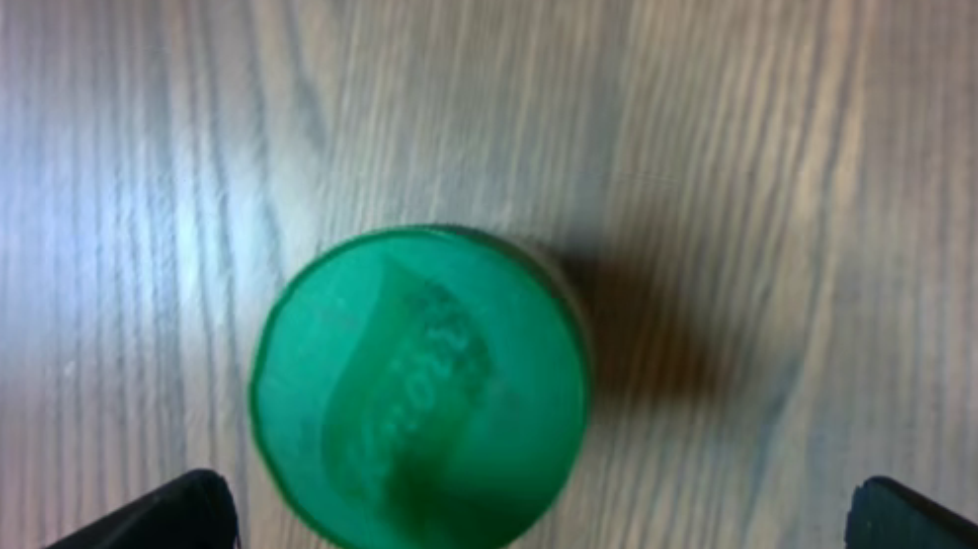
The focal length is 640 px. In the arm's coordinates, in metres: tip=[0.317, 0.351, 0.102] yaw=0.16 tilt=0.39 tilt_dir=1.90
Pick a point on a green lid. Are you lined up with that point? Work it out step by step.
Green lid: at (421, 384)
Going straight down, the gripper lands at: (552, 462)
Gap right in the image: about -0.023 m
Gap up in the image: about 0.014 m
Image right, in the arm's axes = (cos(yaw), sin(yaw)) = (cos(0.16), sin(0.16)) = (0.987, 0.159)
Image up, in the arm's axes = (-sin(yaw), cos(yaw)) = (-0.159, 0.987)
Move = gap right * image right + gap up * image up = -0.023 * (0.987, 0.159) + 0.014 * (-0.159, 0.987) = (-0.025, 0.010) m
Goal = tip + move = (0.317, 0.351) + (-0.025, 0.010) = (0.292, 0.361) m
Distance to move = sqrt((-0.025)^2 + 0.010^2) = 0.027 m
Lined up (within 0.02 m)? 0.027 >= 0.02, so no
